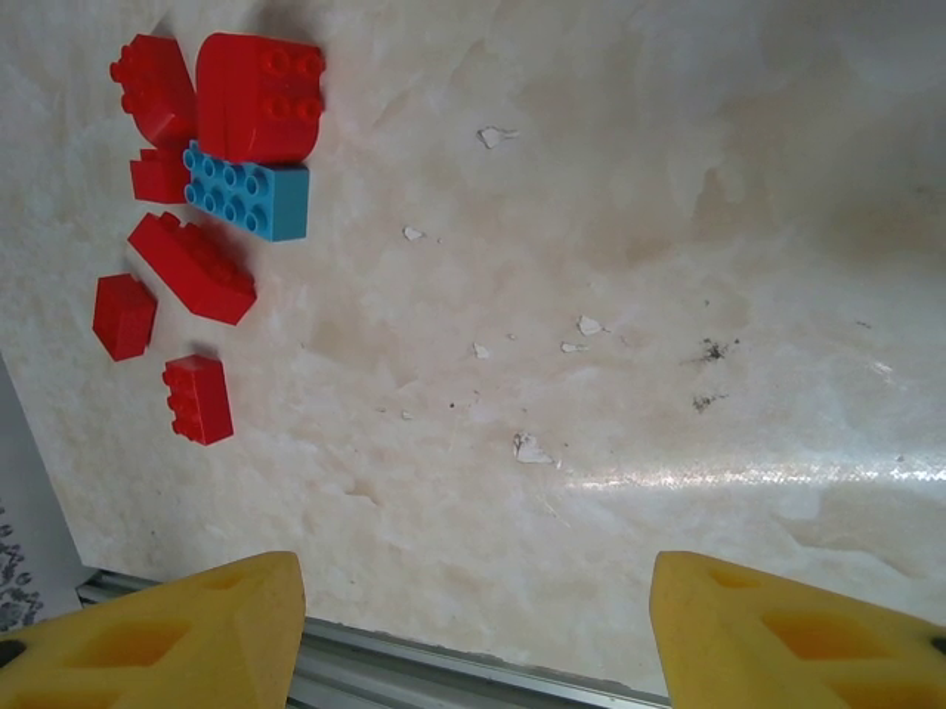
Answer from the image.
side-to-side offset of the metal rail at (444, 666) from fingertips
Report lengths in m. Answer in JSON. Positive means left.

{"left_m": 0.015}

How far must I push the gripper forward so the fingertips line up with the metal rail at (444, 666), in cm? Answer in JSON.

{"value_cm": 13.4}

